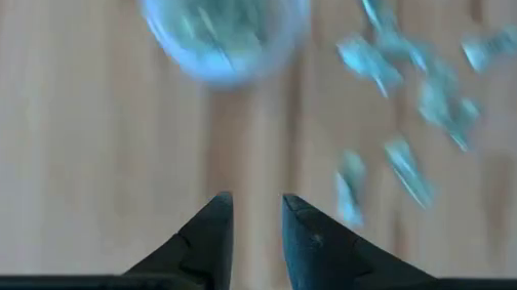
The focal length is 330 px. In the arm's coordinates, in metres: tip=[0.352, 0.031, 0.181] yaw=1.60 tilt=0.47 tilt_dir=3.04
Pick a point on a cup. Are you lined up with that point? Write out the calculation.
Cup: at (221, 17)
Where the gripper would land: (229, 200)
Offset right in the picture ~ -0.010 m
Offset up in the picture ~ 0.124 m
Picture right, in the arm's axes = (cos(yaw), sin(yaw)) = (cos(1.60), sin(1.60)) = (-0.029, 1.000)
Picture up, in the arm's axes = (-sin(yaw), cos(yaw)) = (-1.000, -0.029)
Move = offset right * picture right + offset up * picture up = -0.010 * (-0.029, 1.000) + 0.124 * (-1.000, -0.029) = (-0.124, -0.014) m
New position = tip + move = (0.352, 0.031) + (-0.124, -0.014) = (0.228, 0.017) m
Distance to move = sqrt((-0.124)**2 + (-0.014)**2) = 0.125 m
Lined up (within 0.02 m)? 0.125 >= 0.02, so no
